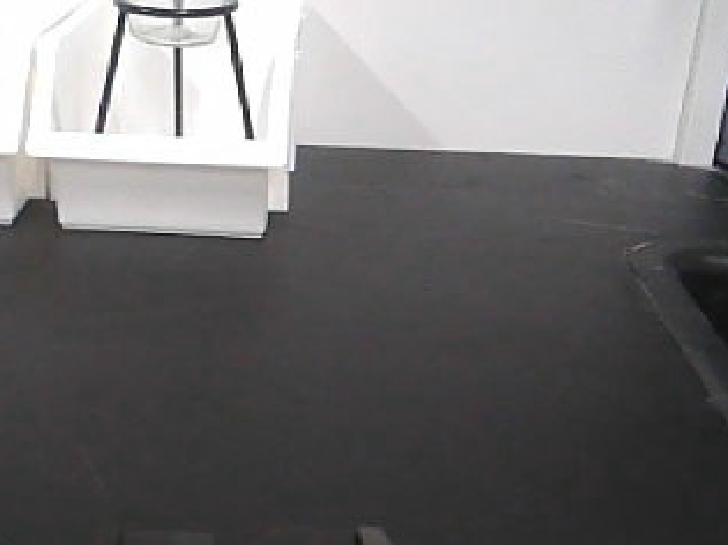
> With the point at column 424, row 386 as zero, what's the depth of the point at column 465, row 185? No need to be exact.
How much farther the point at column 465, row 185 is than the point at column 424, row 386 from the camera: 29 cm.
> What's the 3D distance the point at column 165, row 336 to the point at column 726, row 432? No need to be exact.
distance from the point at column 165, row 336 to the point at column 726, row 432 is roughly 27 cm
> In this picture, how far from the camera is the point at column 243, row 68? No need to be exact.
The camera sees the point at column 243, row 68 at a depth of 83 cm.
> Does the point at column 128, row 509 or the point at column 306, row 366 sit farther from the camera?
Of the two, the point at column 128, row 509 and the point at column 306, row 366, the farther is the point at column 306, row 366.
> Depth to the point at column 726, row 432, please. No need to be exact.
From where the picture was taken, the point at column 726, row 432 is about 54 cm away.
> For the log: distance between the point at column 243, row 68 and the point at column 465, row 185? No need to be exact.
Taking depth into account, the point at column 243, row 68 and the point at column 465, row 185 are 18 cm apart.
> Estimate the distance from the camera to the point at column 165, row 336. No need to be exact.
In this image, the depth of the point at column 165, row 336 is roughly 58 cm.
